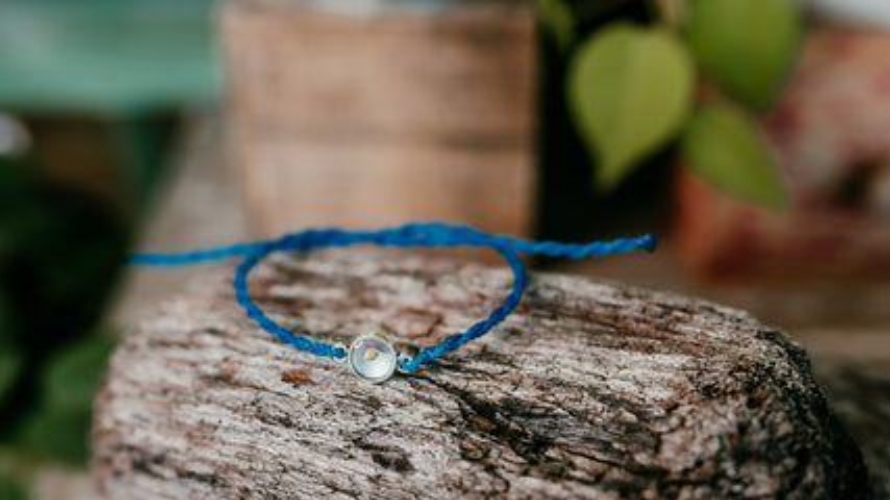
### Quick sanity check: point [449, 11] more than 73 centimeters out from the camera? Write 1 for yes and 0 for no.
0

### What depth would a depth sensor at the camera report for the green leaf @ [628, 94]?
39.3 centimeters

### Please compare point [816, 494] and point [124, 376] and say which is nearer to the camera.
point [816, 494]

### The blue thread @ [388, 240] and point [836, 65]: which of them is farther from the lens?
point [836, 65]

### Estimate how far the blue thread @ [388, 240] lies from the green leaf @ [628, 94] in the physical scene.
10.3 centimeters

### How far from point [836, 65] is point [816, 494]?
20.5 centimeters

